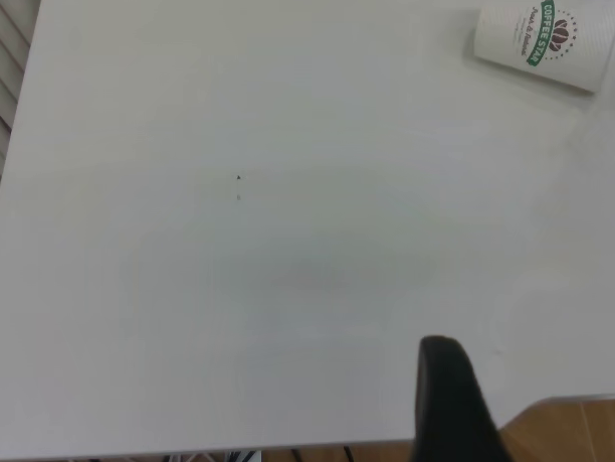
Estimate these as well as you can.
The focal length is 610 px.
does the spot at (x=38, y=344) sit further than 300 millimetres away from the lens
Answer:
Yes
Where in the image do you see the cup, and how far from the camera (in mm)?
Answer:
(x=548, y=36), 544 millimetres
